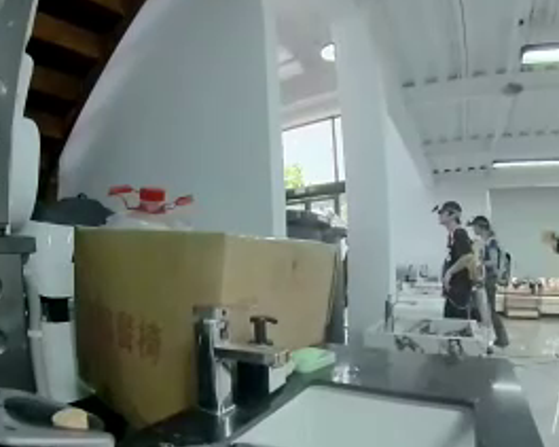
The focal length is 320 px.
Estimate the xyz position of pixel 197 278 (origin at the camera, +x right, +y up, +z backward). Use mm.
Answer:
(-144, -96, -547)

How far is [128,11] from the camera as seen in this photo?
4.802 ft

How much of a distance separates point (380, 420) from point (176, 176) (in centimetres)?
123.8

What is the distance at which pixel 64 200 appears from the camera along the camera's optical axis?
3.766 ft

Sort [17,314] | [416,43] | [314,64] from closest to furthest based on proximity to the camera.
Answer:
[17,314] < [416,43] < [314,64]

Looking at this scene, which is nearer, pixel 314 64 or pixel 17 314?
pixel 17 314

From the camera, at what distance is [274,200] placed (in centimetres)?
116.4

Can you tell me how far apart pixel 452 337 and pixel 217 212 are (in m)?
1.028

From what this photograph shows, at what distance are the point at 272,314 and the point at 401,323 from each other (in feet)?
3.487

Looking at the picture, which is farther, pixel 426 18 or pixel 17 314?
pixel 426 18

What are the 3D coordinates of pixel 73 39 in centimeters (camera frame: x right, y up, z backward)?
(-103.2, 102.1, -140.3)

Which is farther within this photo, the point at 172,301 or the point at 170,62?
the point at 170,62

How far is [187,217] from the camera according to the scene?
80.7cm

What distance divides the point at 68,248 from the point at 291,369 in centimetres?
100.7

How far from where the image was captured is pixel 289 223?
4.878 feet

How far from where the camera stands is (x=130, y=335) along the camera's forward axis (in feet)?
2.051

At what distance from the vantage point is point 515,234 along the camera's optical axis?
4.634 m

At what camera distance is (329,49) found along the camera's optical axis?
2849 millimetres

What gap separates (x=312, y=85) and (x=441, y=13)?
1.536 meters

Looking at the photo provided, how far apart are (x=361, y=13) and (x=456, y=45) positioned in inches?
50.16

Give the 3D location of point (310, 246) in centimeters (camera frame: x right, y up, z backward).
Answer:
(7.7, -5.7, -80.0)

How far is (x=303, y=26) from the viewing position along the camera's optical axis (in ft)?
8.000

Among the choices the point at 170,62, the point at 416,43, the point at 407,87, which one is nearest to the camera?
the point at 170,62
